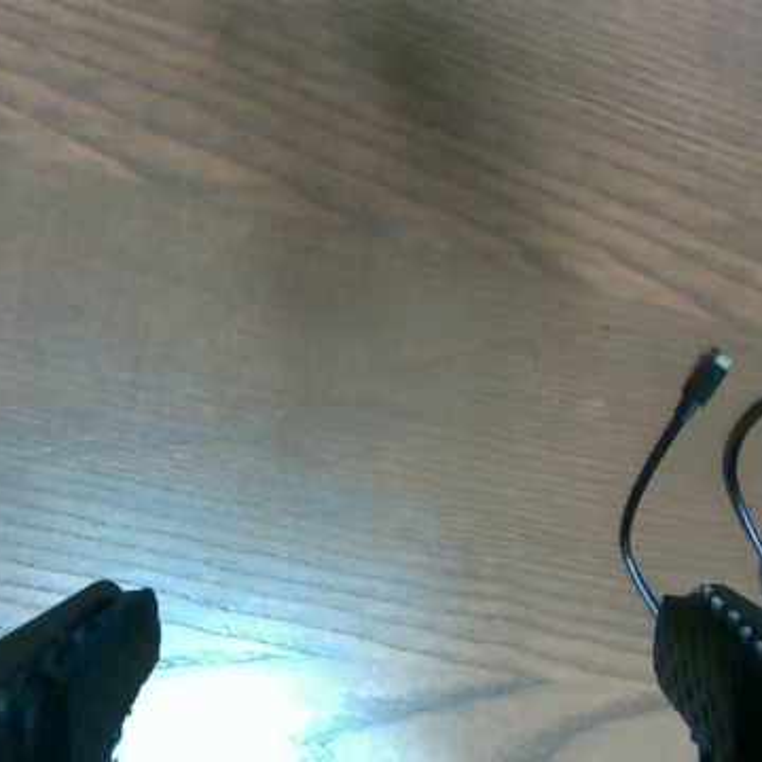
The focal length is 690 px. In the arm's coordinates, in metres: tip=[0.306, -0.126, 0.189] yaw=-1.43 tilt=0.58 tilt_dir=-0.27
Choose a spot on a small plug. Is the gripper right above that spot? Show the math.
Small plug: at (710, 371)
Spot straight below the gripper: (287, 495)
Error right in the picture ≈ 0.200 m
Error up in the picture ≈ 0.057 m
Picture right, in the arm's axes = (cos(yaw), sin(yaw)) = (cos(-1.43), sin(-1.43)) = (0.140, -0.990)
Picture up, in the arm's axes = (-sin(yaw), cos(yaw)) = (0.990, 0.140)
Move = error right * picture right + error up * picture up = 0.200 * (0.140, -0.990) + 0.057 * (0.990, 0.140) = (0.084, -0.190) m
Target = tip + move = (0.306, -0.126) + (0.084, -0.190) = (0.390, -0.316) m
Length of the move = sqrt(0.084^2 + (-0.190)^2) = 0.208 m
Lined up (within 0.02 m)? 0.208 >= 0.02, so no
